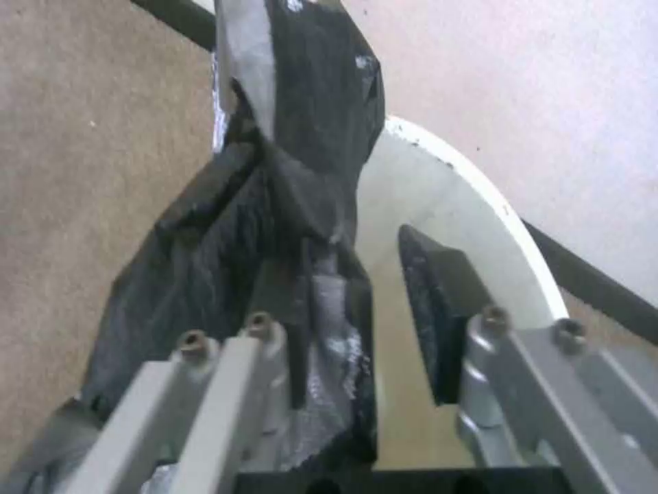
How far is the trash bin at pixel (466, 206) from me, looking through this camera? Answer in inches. 9.3 inches
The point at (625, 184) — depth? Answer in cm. 41.1 centimetres
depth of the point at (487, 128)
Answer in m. 0.437 metres
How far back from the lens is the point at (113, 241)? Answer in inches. 16.8 inches
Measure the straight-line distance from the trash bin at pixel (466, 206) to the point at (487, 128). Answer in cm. 24.9 centimetres
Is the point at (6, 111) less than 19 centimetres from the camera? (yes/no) No
